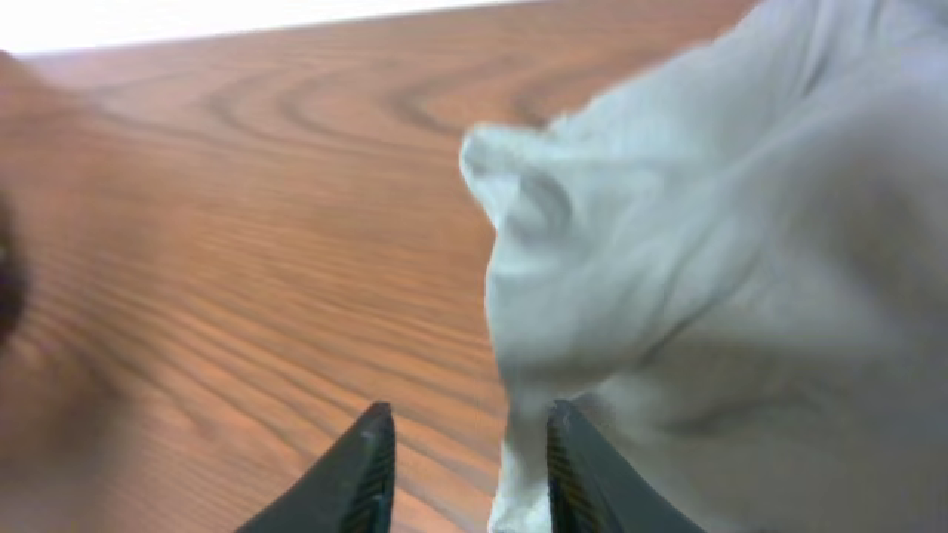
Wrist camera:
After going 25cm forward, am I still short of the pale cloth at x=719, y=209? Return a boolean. False
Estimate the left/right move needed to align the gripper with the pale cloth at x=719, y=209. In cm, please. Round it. 12cm right
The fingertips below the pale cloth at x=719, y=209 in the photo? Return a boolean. True
